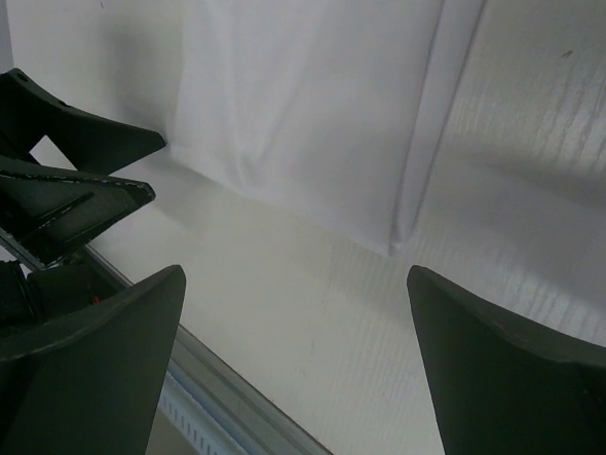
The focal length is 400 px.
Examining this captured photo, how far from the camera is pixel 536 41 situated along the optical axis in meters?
0.15

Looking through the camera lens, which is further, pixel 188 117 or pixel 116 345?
pixel 188 117

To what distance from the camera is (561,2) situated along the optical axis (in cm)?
14.4

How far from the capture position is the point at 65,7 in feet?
1.37

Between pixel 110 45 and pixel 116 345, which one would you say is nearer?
pixel 116 345

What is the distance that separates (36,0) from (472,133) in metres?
0.54

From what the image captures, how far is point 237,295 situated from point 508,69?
230mm

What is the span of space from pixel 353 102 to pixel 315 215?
6.8 centimetres

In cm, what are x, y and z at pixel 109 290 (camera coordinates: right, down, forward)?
(-22.6, 7.3, 46.2)

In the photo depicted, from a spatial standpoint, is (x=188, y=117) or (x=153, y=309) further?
(x=188, y=117)

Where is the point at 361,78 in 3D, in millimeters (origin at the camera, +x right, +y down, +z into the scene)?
(29, -75, 202)

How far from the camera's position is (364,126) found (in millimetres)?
207

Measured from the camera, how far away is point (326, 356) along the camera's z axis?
25.7 cm

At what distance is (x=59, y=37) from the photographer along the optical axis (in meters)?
0.45

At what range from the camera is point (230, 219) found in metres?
0.30

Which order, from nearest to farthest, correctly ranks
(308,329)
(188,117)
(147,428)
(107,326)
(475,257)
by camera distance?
(107,326) < (147,428) < (475,257) < (308,329) < (188,117)

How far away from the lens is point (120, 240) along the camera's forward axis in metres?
0.44

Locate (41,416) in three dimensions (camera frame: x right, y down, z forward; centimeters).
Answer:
(-4.5, 3.2, 6.7)

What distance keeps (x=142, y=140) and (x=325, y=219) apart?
0.19 m

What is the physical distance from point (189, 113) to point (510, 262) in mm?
243

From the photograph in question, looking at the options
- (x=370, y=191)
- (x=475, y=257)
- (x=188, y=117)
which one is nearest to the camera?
(x=475, y=257)

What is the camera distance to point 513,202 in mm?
167

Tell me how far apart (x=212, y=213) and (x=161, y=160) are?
78 mm
